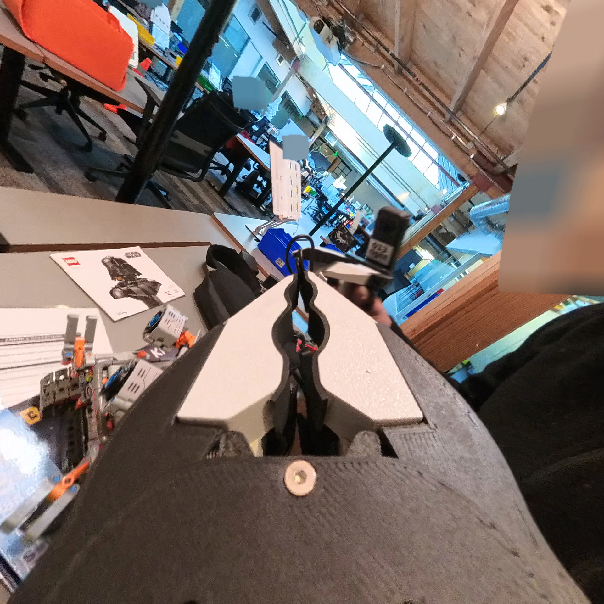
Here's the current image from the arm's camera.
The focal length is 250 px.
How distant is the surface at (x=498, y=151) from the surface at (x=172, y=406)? 612.2 cm
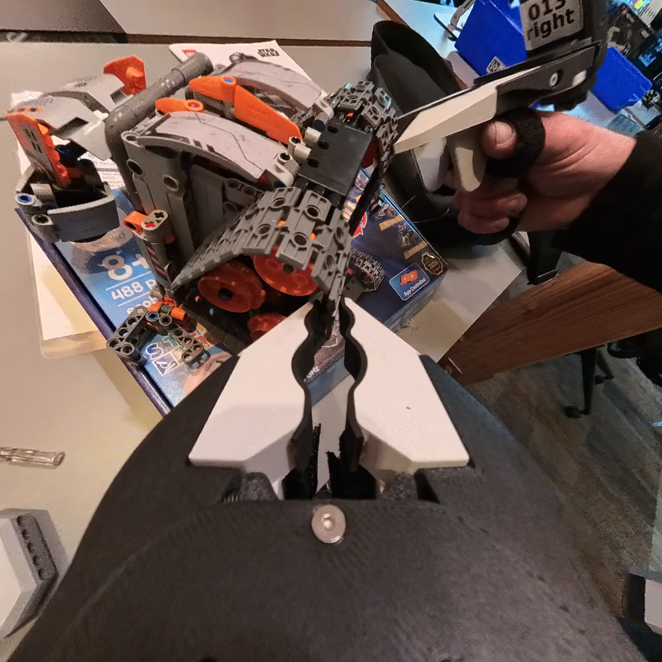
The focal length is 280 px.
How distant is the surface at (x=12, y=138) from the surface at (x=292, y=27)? 53.4 cm
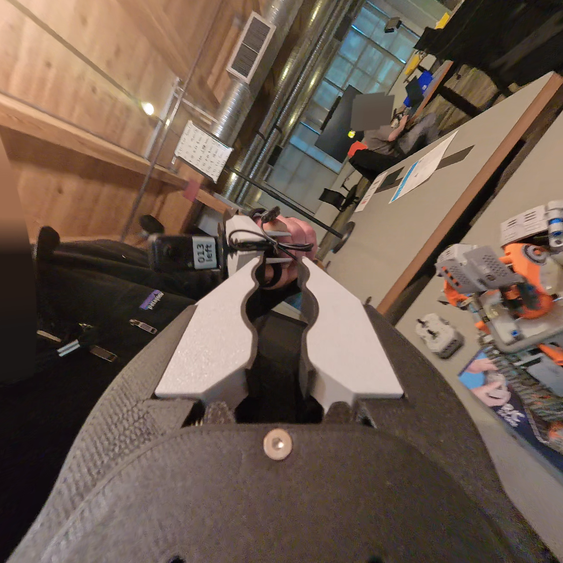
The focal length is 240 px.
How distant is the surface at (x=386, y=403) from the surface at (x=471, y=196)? 77.1 cm
